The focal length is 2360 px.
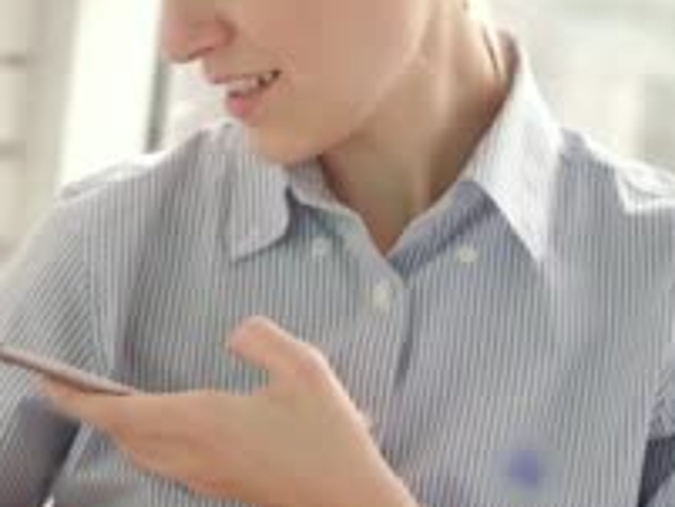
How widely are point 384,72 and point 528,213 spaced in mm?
168

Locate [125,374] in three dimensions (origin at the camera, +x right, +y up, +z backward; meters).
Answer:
(-0.17, -0.09, -1.85)

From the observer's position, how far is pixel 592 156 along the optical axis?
188cm

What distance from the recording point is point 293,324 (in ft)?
5.99

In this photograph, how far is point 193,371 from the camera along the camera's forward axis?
184 cm

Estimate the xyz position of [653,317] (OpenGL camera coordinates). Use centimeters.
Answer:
(24, -5, -178)

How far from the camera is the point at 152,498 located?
1.82 meters

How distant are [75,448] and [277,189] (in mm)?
262

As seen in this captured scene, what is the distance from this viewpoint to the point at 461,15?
1.89 meters

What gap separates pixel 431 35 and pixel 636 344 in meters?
0.29

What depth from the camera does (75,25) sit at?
2.80m

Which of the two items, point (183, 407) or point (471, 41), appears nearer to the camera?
point (183, 407)

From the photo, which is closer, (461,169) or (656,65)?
(461,169)

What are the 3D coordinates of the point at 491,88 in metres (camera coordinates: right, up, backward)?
(0.12, 0.13, -1.91)

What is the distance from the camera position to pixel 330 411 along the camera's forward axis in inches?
63.5

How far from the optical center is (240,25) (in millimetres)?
1668

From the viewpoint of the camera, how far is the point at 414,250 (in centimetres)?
181

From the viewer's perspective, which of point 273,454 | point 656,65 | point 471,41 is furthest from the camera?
point 656,65

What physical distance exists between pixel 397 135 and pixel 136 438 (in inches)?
14.6

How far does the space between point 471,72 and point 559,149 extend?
0.31 ft

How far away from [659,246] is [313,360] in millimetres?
329

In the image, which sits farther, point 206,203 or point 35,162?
point 35,162

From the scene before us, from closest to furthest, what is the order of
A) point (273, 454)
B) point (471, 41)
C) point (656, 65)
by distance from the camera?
point (273, 454), point (471, 41), point (656, 65)
